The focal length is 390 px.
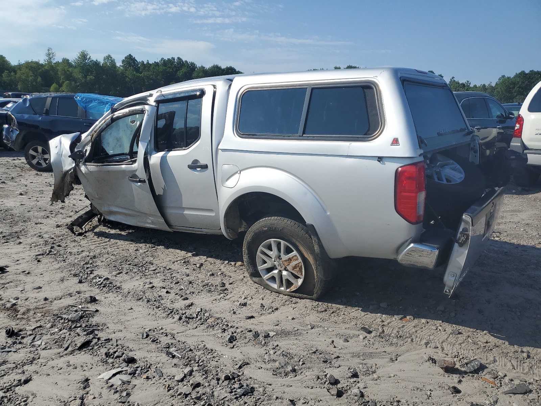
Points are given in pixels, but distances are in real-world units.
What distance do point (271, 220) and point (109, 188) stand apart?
2.68 m

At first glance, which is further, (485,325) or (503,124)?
(503,124)

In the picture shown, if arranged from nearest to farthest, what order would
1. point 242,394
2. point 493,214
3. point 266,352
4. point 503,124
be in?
1. point 242,394
2. point 266,352
3. point 493,214
4. point 503,124

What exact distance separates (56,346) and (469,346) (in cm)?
329

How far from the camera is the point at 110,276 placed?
4434 mm

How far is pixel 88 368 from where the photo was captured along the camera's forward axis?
281 centimetres

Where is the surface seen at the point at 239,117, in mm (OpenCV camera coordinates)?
(-315, -881, 3969)

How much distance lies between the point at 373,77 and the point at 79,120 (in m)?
9.91

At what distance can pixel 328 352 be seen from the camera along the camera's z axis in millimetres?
3008

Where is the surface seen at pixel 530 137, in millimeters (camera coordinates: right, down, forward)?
(5052, -1280, 7516)

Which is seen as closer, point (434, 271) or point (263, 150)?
point (263, 150)

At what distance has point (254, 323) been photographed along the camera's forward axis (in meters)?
3.43

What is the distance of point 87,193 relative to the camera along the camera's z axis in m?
5.68

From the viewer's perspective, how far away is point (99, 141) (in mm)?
5320

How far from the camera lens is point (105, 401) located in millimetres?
2490

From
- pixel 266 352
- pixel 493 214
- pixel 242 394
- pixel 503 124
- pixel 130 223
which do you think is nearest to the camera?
pixel 242 394

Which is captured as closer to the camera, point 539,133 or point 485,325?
point 485,325

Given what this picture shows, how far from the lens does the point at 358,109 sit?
3.22 m

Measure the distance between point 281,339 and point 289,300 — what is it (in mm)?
679

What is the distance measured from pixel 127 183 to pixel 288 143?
8.12 ft

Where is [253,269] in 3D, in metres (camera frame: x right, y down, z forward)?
(-0.18, 0.69, 4.04)

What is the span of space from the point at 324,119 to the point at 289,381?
2.13 metres

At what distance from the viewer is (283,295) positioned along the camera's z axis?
3930mm
